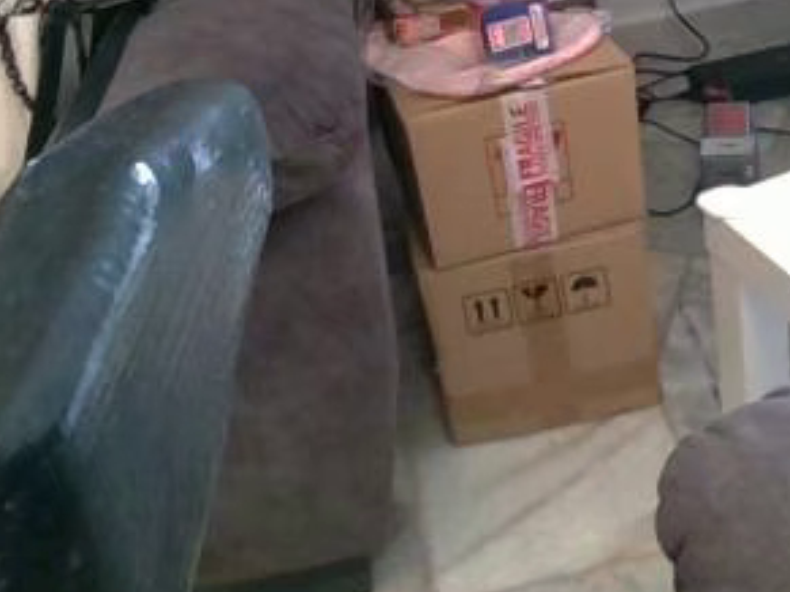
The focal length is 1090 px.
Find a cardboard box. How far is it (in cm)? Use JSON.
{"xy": [547, 340], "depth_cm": 115.7}
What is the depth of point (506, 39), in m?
1.056
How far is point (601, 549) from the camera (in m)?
1.061
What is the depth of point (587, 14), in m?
1.100
